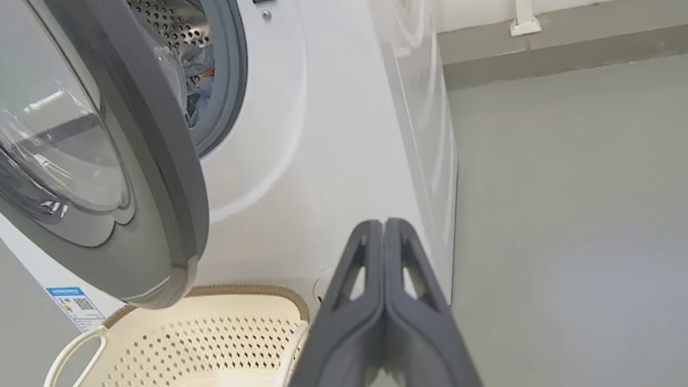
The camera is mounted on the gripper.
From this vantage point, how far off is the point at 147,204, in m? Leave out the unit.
0.332
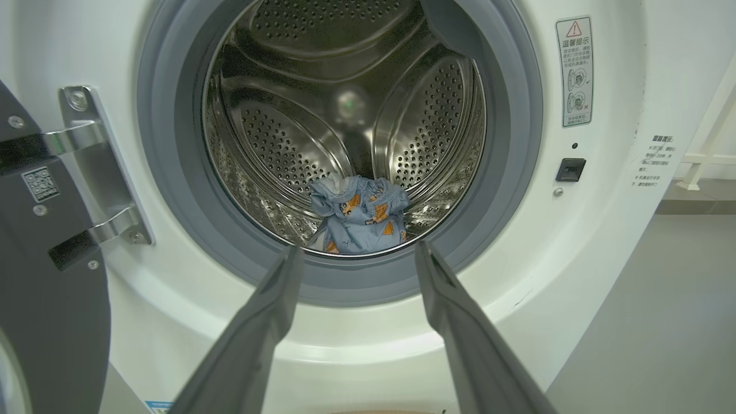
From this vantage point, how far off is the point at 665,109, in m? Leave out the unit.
0.197
